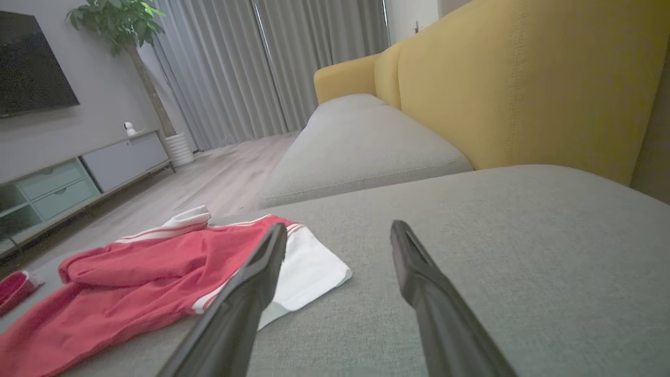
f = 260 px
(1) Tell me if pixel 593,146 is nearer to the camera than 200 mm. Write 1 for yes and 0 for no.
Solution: 0
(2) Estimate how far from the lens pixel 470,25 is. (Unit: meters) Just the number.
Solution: 0.571
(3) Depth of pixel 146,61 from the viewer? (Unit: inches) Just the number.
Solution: 122.6
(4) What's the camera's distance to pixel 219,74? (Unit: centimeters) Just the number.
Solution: 336.9
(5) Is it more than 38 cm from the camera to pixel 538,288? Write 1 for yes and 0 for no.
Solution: 0
